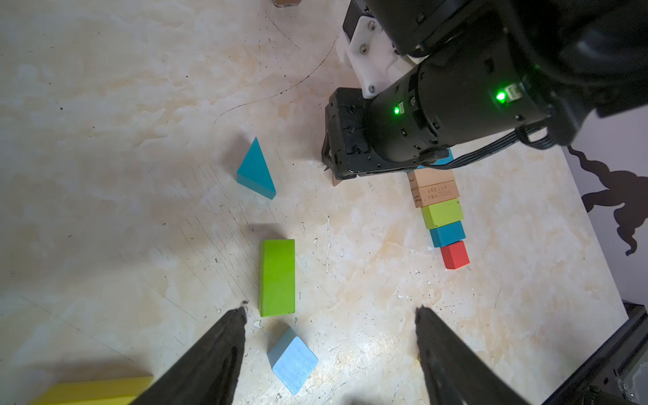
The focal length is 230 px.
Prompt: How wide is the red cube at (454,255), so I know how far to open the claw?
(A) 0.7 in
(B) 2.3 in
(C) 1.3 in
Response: C

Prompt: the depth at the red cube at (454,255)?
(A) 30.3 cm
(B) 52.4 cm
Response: A

